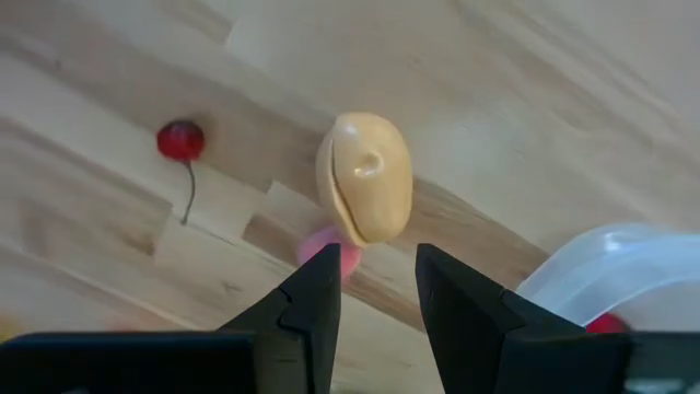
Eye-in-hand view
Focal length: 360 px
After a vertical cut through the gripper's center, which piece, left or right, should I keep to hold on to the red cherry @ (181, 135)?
left
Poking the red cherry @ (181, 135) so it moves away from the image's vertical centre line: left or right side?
right
